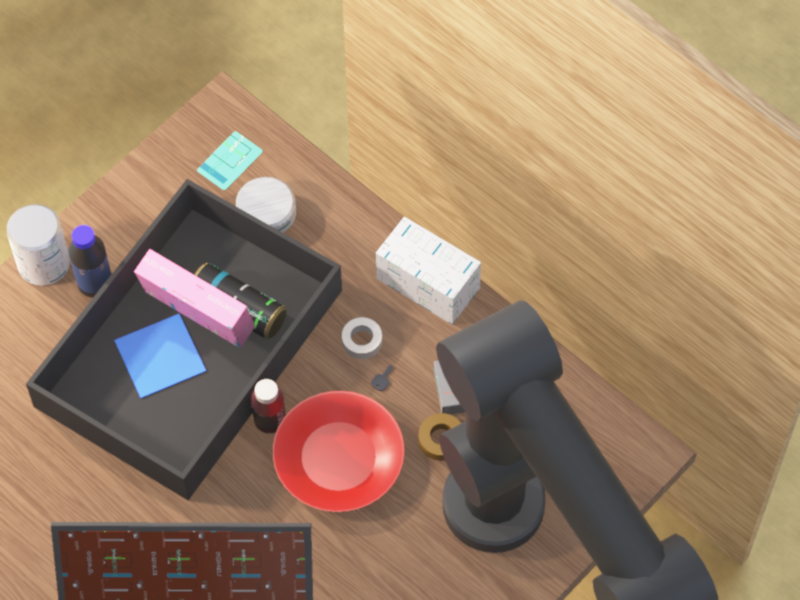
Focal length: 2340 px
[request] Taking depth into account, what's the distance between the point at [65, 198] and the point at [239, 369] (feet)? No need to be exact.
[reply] 4 feet.
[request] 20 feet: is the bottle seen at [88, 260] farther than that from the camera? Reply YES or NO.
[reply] NO.
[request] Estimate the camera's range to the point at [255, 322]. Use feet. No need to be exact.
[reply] 11 feet.
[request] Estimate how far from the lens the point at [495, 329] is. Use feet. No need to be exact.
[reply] 9 feet.
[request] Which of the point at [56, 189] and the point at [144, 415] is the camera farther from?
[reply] The point at [56, 189].
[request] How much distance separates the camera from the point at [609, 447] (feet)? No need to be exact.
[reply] 10 feet.
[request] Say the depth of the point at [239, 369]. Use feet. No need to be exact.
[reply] 11 feet.
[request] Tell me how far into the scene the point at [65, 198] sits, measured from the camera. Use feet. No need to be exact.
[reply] 15 feet.
